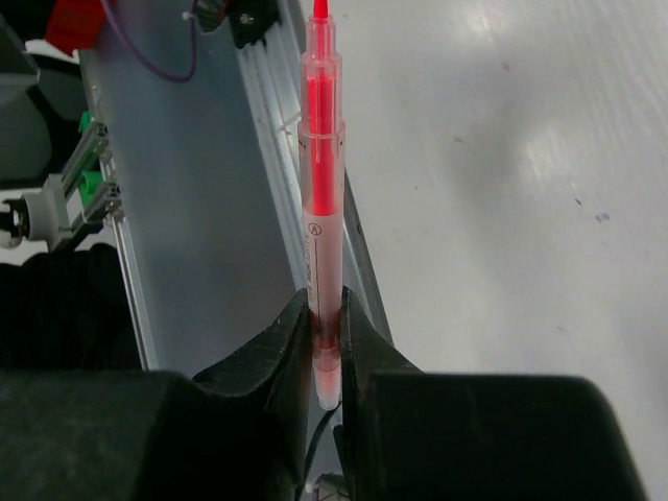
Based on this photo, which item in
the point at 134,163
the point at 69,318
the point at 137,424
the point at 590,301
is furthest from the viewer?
the point at 69,318

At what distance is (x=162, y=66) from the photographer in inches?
23.37

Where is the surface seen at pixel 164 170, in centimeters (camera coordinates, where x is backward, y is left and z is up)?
(-62.1, 27.0, 11.8)

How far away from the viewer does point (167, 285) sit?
651mm

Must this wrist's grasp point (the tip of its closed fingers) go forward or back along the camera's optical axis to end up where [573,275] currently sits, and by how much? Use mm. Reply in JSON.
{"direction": "forward", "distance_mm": 105}

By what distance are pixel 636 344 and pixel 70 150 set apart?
154.4 cm

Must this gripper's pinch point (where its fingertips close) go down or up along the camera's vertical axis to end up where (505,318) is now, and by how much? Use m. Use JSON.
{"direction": "down", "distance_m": 0.031}

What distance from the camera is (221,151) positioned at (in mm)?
507

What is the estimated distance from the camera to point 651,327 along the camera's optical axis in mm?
229

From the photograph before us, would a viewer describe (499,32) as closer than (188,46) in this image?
Yes

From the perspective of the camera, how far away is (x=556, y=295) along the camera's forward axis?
26.2 centimetres

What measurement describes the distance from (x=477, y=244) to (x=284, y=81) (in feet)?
0.85

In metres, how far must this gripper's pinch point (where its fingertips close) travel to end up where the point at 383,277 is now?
0.21

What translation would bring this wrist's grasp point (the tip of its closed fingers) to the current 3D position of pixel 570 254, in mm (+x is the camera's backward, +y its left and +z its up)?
(-105, -148, 15)

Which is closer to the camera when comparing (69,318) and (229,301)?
(229,301)

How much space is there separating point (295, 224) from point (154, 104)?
0.36 m

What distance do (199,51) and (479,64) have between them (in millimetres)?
385

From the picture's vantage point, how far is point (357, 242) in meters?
0.37

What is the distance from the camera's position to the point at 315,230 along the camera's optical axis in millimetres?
97

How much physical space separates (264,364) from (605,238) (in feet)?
0.77

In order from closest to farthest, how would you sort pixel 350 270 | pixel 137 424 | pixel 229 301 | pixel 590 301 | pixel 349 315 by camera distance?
pixel 137 424 → pixel 349 315 → pixel 590 301 → pixel 350 270 → pixel 229 301

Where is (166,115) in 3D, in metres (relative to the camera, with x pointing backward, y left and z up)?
(-0.598, 0.257, 0.195)

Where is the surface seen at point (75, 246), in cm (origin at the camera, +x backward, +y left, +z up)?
(-96.7, 63.3, 0.4)

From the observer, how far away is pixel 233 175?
1.627 feet

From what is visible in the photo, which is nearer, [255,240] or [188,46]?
[255,240]

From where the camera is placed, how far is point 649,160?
22.3cm
